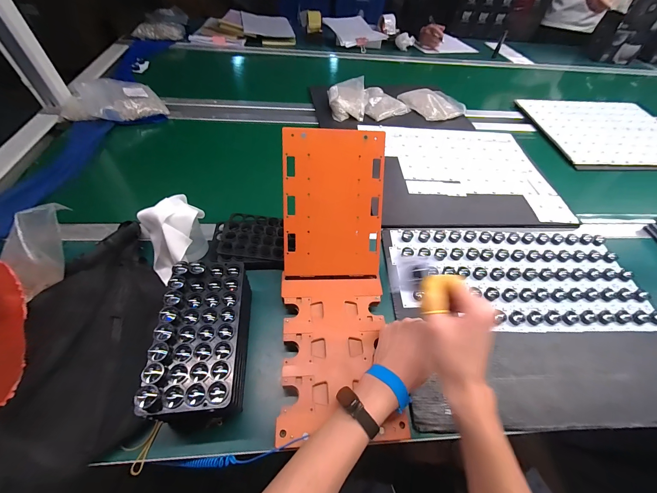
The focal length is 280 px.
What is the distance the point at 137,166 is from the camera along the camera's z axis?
2.669 ft

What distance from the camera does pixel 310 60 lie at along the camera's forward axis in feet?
4.65

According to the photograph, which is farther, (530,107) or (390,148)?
(530,107)

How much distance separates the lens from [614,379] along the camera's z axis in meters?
0.45

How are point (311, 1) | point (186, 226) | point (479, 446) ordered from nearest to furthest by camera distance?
point (479, 446) < point (186, 226) < point (311, 1)

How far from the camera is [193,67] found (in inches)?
46.42

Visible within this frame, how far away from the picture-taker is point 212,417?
0.37m

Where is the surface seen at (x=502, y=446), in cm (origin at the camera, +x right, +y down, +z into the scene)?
(17.9, 20.7, 28.7)

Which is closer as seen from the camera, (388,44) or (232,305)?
(232,305)

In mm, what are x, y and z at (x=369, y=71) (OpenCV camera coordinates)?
(183, -786, 1253)

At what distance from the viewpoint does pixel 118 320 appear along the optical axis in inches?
16.51

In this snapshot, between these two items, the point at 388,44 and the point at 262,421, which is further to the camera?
the point at 388,44

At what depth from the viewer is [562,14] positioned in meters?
1.40

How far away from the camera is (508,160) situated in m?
0.75

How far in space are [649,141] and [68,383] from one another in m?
1.53

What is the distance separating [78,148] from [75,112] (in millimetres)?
168

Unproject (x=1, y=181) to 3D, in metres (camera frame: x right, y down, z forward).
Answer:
(-0.706, -0.141, 0.601)

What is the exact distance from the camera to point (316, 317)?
1.439 feet

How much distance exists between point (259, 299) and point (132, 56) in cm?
107.5

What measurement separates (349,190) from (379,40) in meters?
1.10

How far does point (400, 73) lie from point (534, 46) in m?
0.89

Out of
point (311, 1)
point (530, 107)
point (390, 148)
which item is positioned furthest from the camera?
point (311, 1)

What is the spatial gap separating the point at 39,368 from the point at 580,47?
224.4cm
